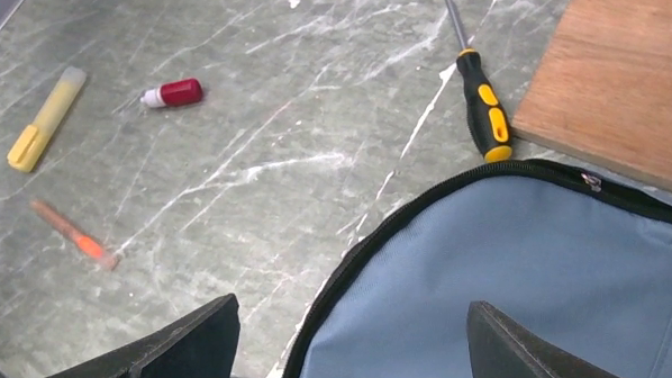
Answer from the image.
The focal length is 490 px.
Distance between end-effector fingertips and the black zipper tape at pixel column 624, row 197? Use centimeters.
21.2 centimeters
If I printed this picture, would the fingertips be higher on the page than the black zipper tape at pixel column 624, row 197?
no
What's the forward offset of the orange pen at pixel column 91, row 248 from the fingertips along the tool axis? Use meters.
0.200 meters
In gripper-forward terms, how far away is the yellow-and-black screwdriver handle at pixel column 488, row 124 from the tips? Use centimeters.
22.7 centimeters
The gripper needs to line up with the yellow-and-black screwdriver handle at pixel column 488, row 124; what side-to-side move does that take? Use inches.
right: 3.7 inches
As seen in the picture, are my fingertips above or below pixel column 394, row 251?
below
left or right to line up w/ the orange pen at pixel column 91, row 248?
left
